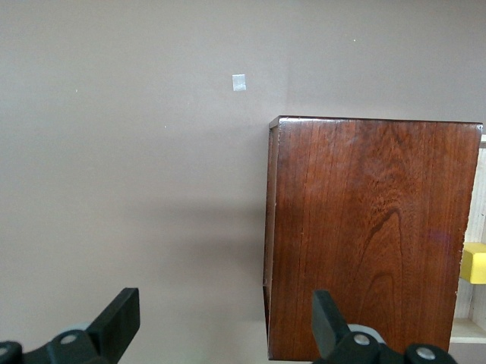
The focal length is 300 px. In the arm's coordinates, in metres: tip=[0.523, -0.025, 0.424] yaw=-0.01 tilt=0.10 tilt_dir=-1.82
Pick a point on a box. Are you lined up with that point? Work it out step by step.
Box: pixel (373, 227)
Going straight down, the gripper lands at: (245, 177)
Gap right in the picture ~ 0.173 m
Gap up in the picture ~ -0.037 m
Picture right, in the arm's axes = (cos(yaw), sin(yaw)) = (cos(-0.01), sin(-0.01)) = (1.000, -0.010)
Picture up, in the arm's axes = (-sin(yaw), cos(yaw)) = (0.010, 1.000)
Move = gap right * picture right + gap up * picture up = 0.173 * (1.000, -0.010) + (-0.037) * (0.010, 1.000) = (0.173, -0.039) m
Target = tip + move = (0.523, -0.025) + (0.173, -0.039) = (0.696, -0.064) m
Length of the move = sqrt(0.173**2 + (-0.039)**2) = 0.177 m
Lined up (within 0.02 m)? 0.177 >= 0.02, so no
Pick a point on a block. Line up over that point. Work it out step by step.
Block: pixel (474, 263)
Going straight down, the gripper lands at: (245, 177)
Gap right in the picture ~ 0.344 m
Gap up in the picture ~ -0.109 m
Picture right, in the arm's axes = (cos(yaw), sin(yaw)) = (cos(-0.01), sin(-0.01)) = (1.000, -0.010)
Picture up, in the arm's axes = (-sin(yaw), cos(yaw)) = (0.010, 1.000)
Move = gap right * picture right + gap up * picture up = 0.344 * (1.000, -0.010) + (-0.109) * (0.010, 1.000) = (0.343, -0.112) m
Target = tip + move = (0.523, -0.025) + (0.343, -0.112) = (0.866, -0.137) m
Length of the move = sqrt(0.343**2 + (-0.112)**2) = 0.361 m
Already lined up (within 0.02 m)? 0.361 >= 0.02, so no
